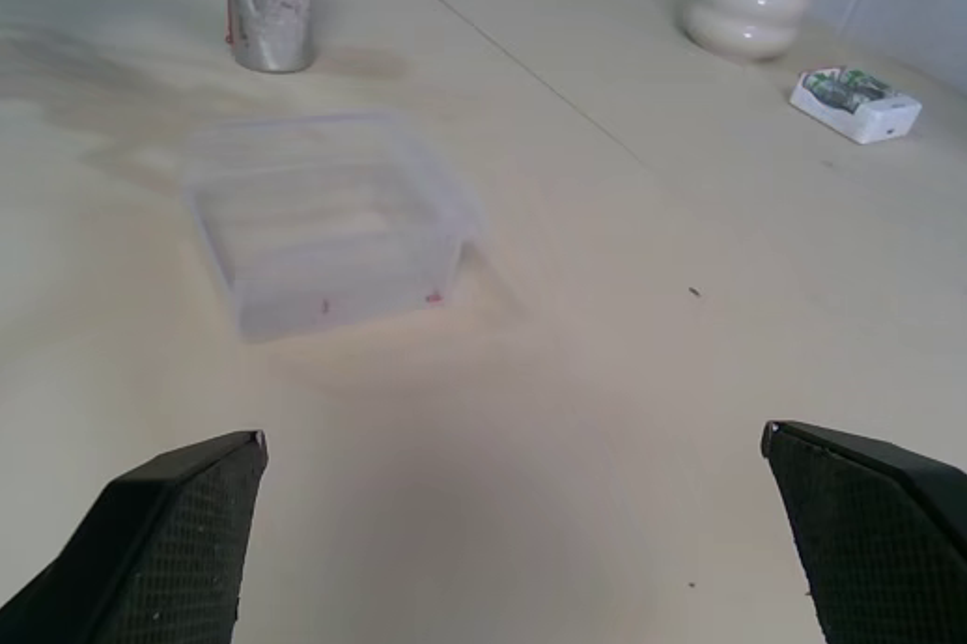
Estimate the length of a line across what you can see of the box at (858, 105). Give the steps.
Physical span ≈ 8.7 cm
Edges: (802, 74), (906, 132)
Span in pixels = sqrt((906 - 802)^2 + (132 - 74)^2) = 119 px
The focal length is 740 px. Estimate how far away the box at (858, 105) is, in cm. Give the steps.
Depth = focal length * physical span / span in pixels = 740 * 8.7 / 119 = 54.1 cm
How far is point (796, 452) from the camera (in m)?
0.096
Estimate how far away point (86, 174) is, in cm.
34.1
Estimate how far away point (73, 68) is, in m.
0.415
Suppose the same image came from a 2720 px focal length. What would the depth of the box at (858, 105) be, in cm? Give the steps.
Depth = focal length * physical span / span in pixels = 2720 * 8.7 / 119 = 198.9 cm
